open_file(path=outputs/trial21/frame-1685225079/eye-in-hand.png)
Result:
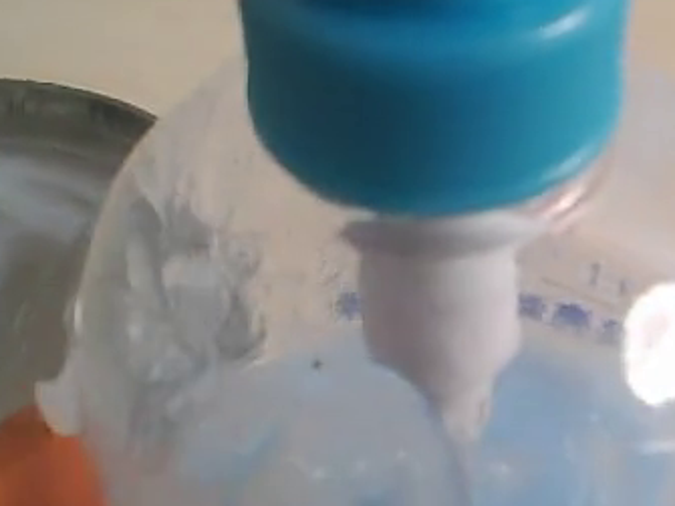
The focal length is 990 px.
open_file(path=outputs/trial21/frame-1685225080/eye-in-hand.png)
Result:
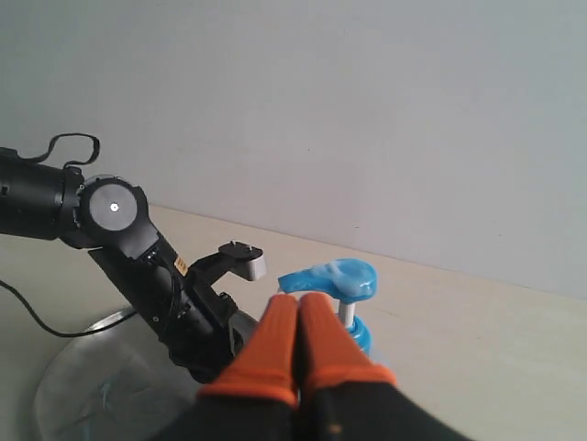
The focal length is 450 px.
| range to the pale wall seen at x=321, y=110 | 67.3 cm. |
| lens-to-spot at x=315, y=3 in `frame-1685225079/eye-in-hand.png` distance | 7.8 cm. |
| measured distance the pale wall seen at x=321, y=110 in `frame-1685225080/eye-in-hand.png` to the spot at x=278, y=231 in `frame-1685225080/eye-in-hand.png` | 24.4 cm. |
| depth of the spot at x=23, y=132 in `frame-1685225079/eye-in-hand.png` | 39.9 cm. |
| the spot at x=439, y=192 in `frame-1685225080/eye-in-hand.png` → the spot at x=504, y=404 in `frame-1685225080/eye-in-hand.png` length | 29.1 cm. |
